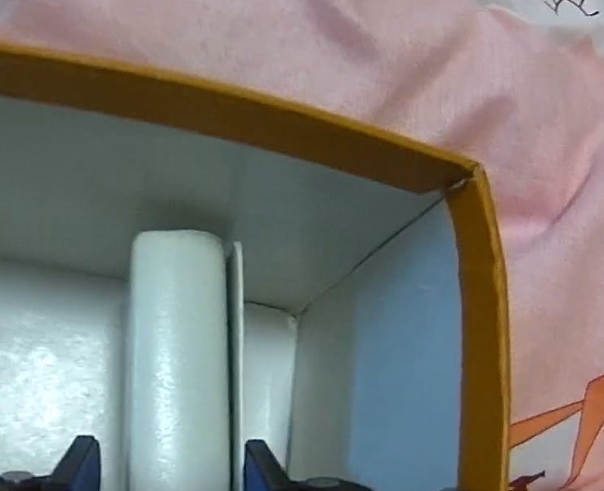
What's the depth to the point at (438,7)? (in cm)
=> 24.8
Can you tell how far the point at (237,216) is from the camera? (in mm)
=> 169
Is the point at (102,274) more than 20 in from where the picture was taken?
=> no
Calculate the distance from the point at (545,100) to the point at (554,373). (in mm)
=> 118
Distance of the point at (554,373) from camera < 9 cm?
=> no
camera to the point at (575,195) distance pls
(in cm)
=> 24.5
